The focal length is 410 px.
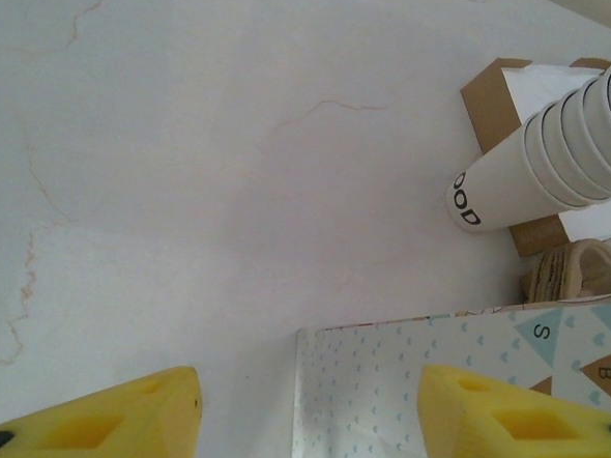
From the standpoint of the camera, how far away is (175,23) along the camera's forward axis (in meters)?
0.37

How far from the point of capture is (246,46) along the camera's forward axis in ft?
1.27

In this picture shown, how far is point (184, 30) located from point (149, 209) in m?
0.18

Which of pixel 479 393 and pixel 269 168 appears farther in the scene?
pixel 269 168

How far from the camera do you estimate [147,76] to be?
1.122 feet

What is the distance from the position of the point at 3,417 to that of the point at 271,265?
0.649 ft

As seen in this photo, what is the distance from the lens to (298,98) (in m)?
0.39

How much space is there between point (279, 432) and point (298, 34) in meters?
0.37

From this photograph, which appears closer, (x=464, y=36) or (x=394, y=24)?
(x=394, y=24)

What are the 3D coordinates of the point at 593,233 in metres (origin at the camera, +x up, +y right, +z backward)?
(-0.005, 0.303, -0.426)

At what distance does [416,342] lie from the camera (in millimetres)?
175

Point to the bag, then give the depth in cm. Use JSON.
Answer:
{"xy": [406, 391], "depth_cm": 17.6}

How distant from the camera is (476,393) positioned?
0.245ft

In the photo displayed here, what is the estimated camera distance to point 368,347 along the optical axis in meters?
0.21

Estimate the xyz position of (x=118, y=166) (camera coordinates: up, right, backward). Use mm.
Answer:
(48, -143, -311)

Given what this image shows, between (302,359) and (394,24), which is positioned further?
(394,24)

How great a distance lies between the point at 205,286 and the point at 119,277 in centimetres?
6.1

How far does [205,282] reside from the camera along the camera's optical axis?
0.31 metres
